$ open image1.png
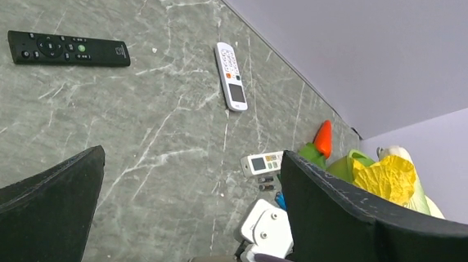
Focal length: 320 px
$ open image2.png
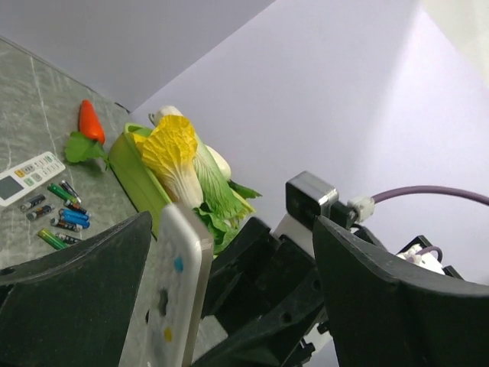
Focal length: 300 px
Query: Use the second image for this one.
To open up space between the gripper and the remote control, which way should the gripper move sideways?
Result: right
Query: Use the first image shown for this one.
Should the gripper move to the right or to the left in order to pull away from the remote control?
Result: right
